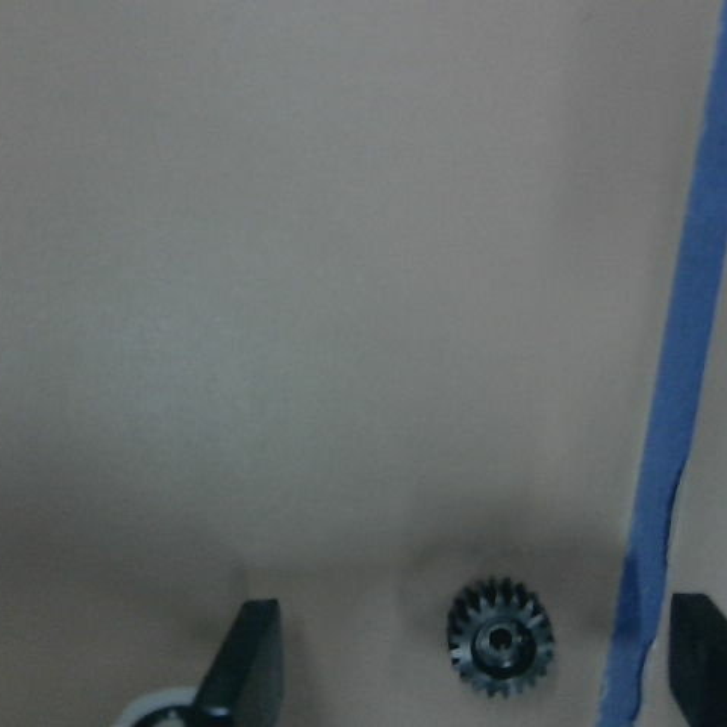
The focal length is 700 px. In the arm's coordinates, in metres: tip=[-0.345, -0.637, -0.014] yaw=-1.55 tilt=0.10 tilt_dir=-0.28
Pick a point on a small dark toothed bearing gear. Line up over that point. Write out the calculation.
Small dark toothed bearing gear: at (499, 629)
Where the gripper would land: (472, 618)
Offset right in the image ≈ 0.004 m
Offset up in the image ≈ 0.002 m
Image right, in the arm's axes = (cos(yaw), sin(yaw)) = (cos(-1.55), sin(-1.55)) = (0.021, -1.000)
Image up, in the arm's axes = (-sin(yaw), cos(yaw)) = (1.000, 0.021)
Move = offset right · image right + offset up · image up = 0.004 · (0.021, -1.000) + 0.002 · (1.000, 0.021) = (0.002, -0.004) m
Target = tip + move = (-0.345, -0.637) + (0.002, -0.004) = (-0.343, -0.641) m
Distance to move = √(0.002² + (-0.004)²) = 0.004 m
Already lined up (within 0.02 m)? 0.004 < 0.02, so yes
